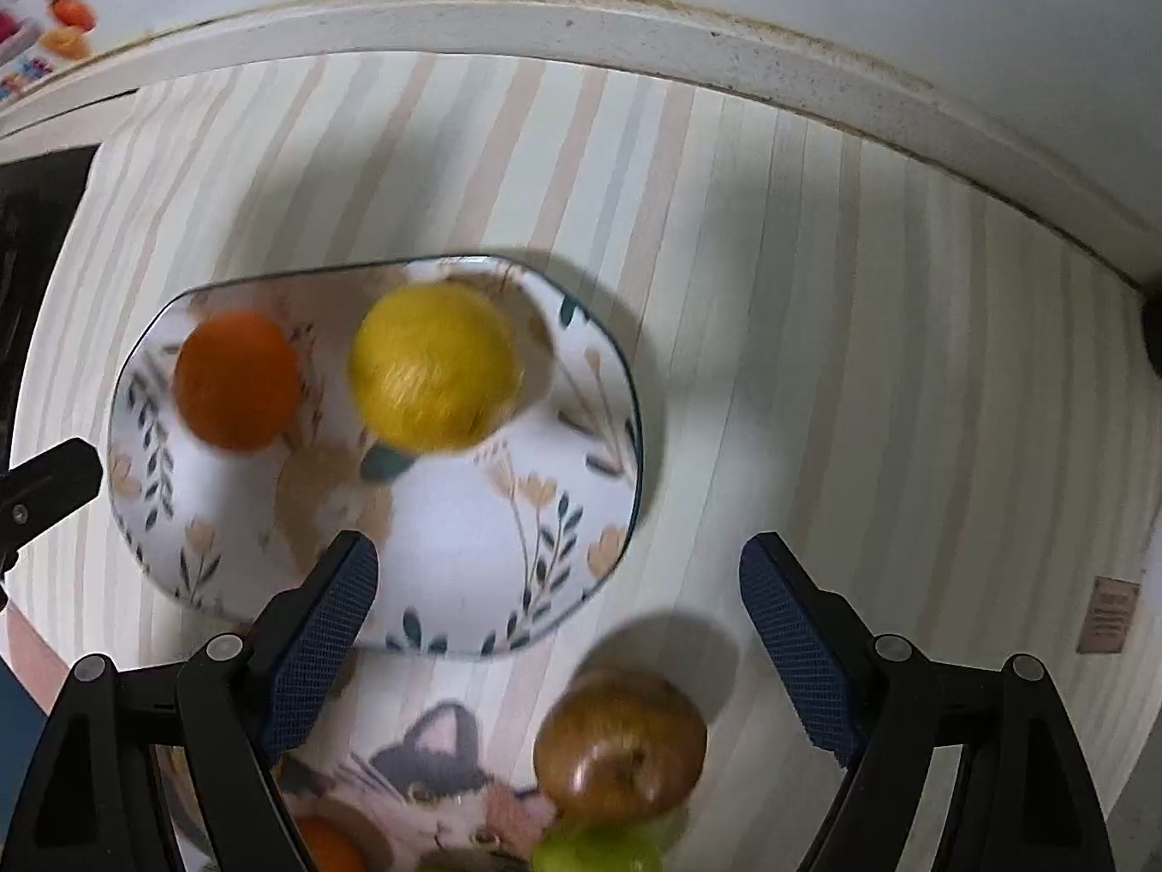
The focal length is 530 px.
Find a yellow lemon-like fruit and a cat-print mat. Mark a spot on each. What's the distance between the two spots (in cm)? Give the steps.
Yellow lemon-like fruit: at (437, 366), depth ≈ 16.1 cm
Cat-print mat: at (432, 766), depth ≈ 20.2 cm
Offset in the image plane ≈ 18.6 cm
Depth offset = 20.2 − 16.1 = 4.1 cm
Total distance = √(offset in the image plane² + depth offset²) = √(18.6² + 4.1²) = 19.0 cm
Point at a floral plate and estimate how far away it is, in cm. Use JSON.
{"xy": [467, 552], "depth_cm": 20.7}
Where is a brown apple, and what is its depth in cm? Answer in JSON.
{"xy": [621, 744], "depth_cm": 14.8}
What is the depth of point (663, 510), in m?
0.210
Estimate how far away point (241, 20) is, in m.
0.235
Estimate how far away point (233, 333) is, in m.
0.183
